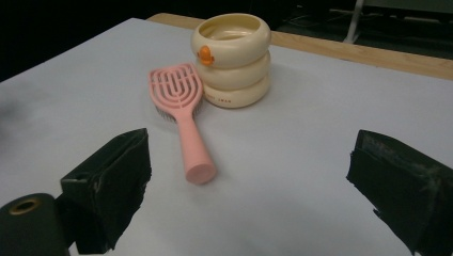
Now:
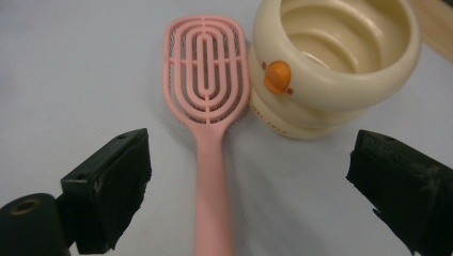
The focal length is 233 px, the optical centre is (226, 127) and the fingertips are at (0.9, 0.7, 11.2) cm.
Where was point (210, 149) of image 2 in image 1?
[186, 121]
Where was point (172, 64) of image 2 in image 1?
[154, 86]
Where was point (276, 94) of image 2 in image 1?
[208, 66]
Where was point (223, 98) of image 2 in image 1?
[187, 93]
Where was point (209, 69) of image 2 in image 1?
[177, 84]
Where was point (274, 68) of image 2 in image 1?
[201, 51]
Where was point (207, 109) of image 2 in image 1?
[179, 100]
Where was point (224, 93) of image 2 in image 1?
[188, 91]
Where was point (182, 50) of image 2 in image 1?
[159, 79]
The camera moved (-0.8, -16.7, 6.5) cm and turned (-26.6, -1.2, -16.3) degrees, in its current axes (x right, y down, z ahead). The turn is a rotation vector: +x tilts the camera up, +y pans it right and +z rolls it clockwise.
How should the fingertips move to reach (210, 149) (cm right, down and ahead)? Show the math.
Same point in image 1: (186, 121)
Lens distortion: small
With the camera's turn undone = (186, 121) rotated by (26.6, 1.2, 16.3) degrees = (206, -8)
Parallax in y = -8 - 149 = -157 px
Pixels from centre = -8 - 127 = -135 px
Depth = (focal length * move down - pixels from centre * move ahead) / parallax = (233 * (-16.7) - (-135) * 6.5) / (-157) = (-3891.1 - (-877.5)) / (-157) = -3013.6 / (-157) = 19.2 cm
Right of the camera = (x - centre x) * depth / focal length = (210 - 226) * 19.2 / 233 = -1.3 cm
Down from the camera = (y - centre y) * depth / focal length = (149 - 127) * 19.2 / 233 = 1.8 cm
Offset = (right, down, depth) - fingertips = (-1.3, 1.8, 19.2) - (0.9, 0.7, 11.2) = (-2.2, 1.1, 8.0) cm
Between the fingers? no
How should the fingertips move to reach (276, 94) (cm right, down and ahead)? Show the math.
Same point in image 1: (208, 66)
Lens distortion: small
With the camera's turn undone = (208, 66) rotated by (26.6, 1.2, 16.3) degrees = (250, -79)
Parallax in y = -79 - 94 = -173 px
Pixels from centre = -79 - 127 = -206 px
Depth = (focal length * move down - pixels from centre * move ahead) / parallax = (233 * (-16.7) - (-206) * 6.5) / (-173) = (-3891.1 - (-1339)) / (-173) = -2552.1 / (-173) = 14.8 cm
Right of the camera = (x - centre x) * depth / focal length = (276 - 226) * 14.8 / 233 = 3.2 cm
Down from the camera = (y - centre y) * depth / focal length = (94 - 127) * 14.8 / 233 = -2.1 cm
Offset = (right, down, depth) - fingertips = (3.2, -2.1, 14.8) - (0.9, 0.7, 11.2) = (2.3, -2.8, 3.6) cm
Between the fingers? no
